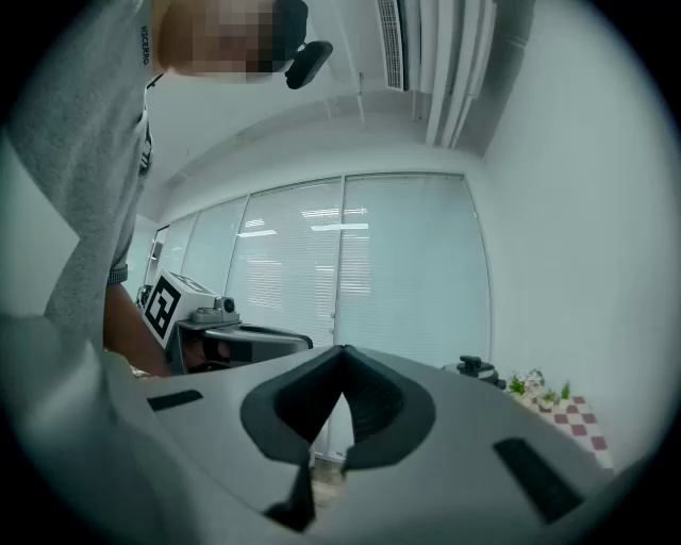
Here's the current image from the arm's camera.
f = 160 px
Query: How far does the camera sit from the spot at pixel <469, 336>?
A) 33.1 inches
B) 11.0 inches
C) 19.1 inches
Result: A) 33.1 inches
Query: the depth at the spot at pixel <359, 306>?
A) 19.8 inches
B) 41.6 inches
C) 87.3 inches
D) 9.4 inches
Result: B) 41.6 inches
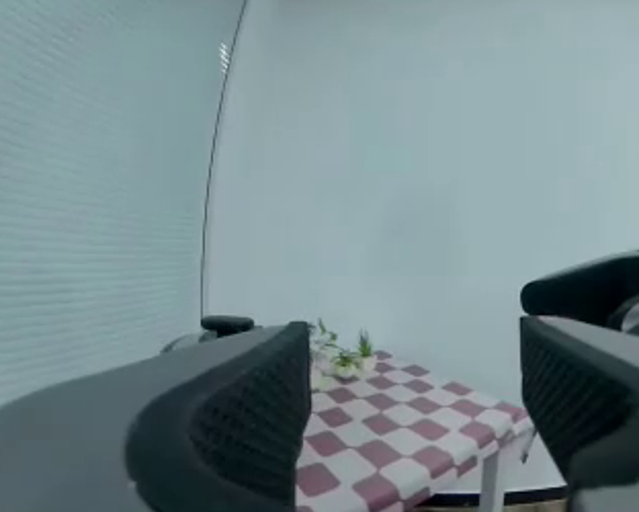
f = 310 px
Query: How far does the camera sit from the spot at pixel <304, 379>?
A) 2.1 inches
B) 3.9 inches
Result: B) 3.9 inches
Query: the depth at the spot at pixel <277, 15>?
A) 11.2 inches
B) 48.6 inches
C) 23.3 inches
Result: B) 48.6 inches
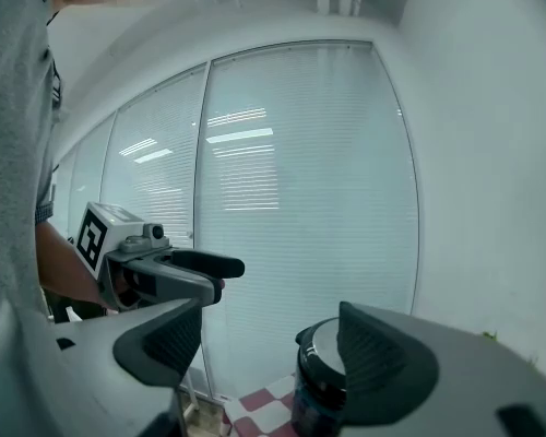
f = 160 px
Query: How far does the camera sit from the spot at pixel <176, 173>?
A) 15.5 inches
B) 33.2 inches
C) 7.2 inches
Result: B) 33.2 inches
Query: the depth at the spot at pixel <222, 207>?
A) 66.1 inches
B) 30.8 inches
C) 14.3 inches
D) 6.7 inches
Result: B) 30.8 inches
